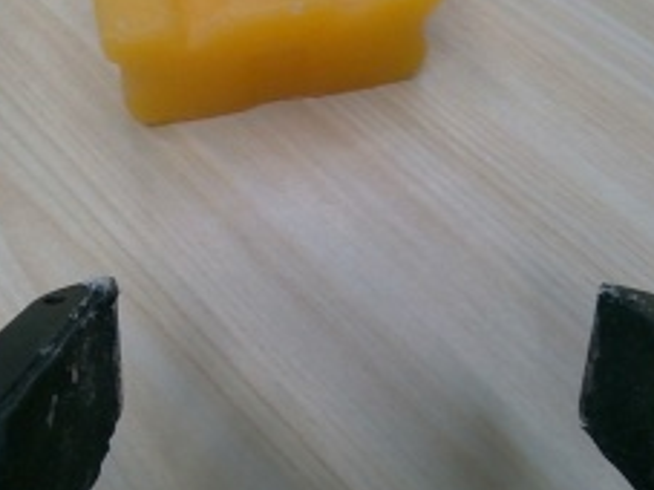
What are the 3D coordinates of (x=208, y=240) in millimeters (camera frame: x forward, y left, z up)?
(138, 26, 1)

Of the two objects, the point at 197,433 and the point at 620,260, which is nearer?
the point at 197,433

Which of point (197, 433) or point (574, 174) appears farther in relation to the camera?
point (574, 174)

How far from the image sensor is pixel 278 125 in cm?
15.1

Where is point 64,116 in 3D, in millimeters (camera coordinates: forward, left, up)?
(149, 63, 31)

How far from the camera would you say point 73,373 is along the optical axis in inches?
2.99

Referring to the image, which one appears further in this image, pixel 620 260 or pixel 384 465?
pixel 620 260

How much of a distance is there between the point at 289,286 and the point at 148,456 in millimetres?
45

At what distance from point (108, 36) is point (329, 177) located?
0.056m

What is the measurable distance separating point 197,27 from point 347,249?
2.19 inches

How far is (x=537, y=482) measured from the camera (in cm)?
12.2

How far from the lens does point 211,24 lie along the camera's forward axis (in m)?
0.126

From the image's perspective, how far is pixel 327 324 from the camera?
5.20 inches

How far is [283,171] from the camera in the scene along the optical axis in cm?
14.6

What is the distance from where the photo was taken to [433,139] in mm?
152

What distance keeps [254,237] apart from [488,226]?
5.2 centimetres

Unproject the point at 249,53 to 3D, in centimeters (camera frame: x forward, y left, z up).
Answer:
(13.3, 1.7, 4.0)

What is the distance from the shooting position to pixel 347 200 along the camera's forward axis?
0.472 feet

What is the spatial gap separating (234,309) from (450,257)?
0.159 feet

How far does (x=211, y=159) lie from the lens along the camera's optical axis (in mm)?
146

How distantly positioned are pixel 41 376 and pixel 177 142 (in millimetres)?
89
